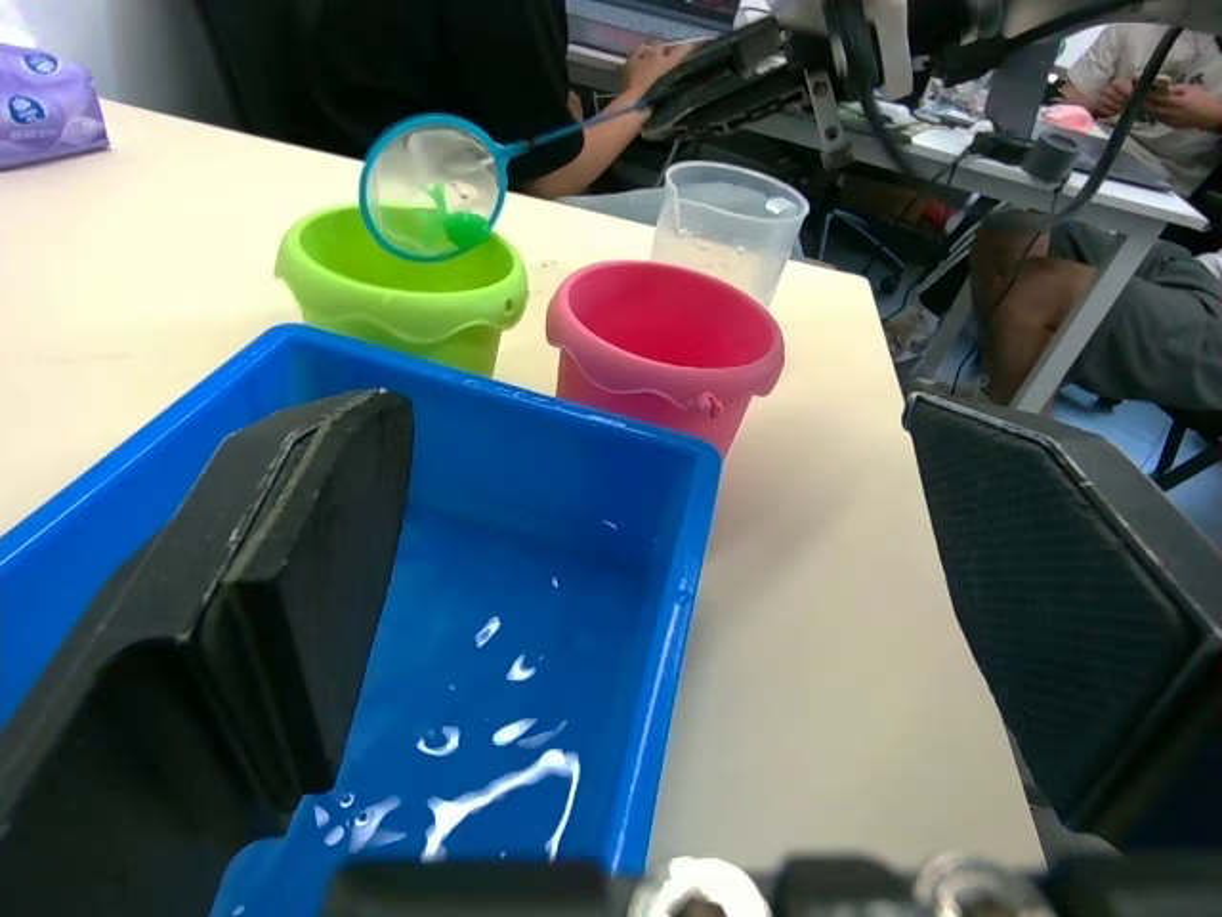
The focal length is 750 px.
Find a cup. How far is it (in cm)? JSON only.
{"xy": [728, 228], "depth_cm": 43.7}
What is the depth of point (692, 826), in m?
0.243
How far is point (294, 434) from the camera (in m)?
0.072
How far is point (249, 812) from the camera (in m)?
0.067
